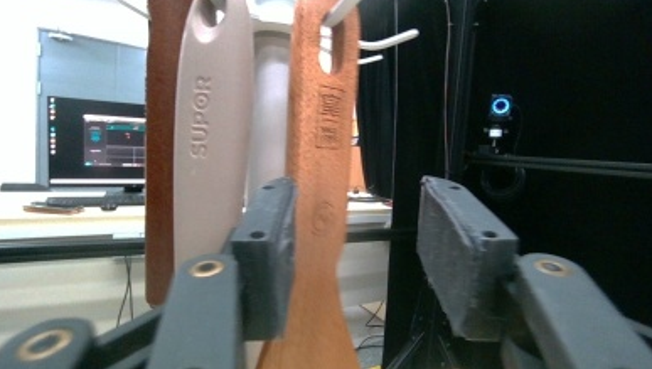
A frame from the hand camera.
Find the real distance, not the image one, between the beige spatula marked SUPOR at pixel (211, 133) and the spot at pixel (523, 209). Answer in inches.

54.3

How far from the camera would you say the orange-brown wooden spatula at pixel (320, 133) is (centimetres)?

12.3

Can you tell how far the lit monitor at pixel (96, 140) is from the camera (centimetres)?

145.2

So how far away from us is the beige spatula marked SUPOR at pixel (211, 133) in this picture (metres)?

0.106

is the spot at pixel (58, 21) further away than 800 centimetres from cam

no

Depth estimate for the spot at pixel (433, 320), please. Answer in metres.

1.411

